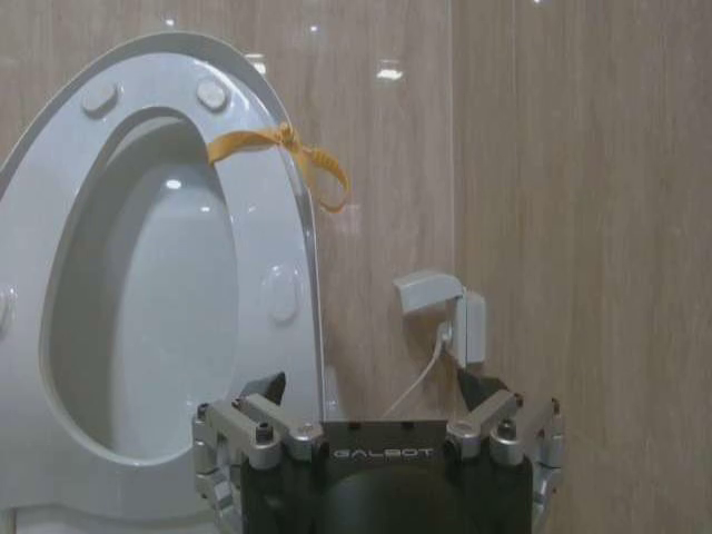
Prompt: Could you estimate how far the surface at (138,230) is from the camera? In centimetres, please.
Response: 44.9 centimeters

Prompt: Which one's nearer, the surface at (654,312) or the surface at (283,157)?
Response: the surface at (654,312)

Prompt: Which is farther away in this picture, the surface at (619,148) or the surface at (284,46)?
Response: the surface at (284,46)

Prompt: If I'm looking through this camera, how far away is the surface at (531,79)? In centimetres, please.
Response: 46.0 centimeters

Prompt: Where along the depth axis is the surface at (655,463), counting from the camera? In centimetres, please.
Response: 28.6 centimeters

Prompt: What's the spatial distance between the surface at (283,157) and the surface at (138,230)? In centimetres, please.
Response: 20.5 centimeters

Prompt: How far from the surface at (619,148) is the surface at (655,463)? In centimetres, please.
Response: 20.3 centimeters

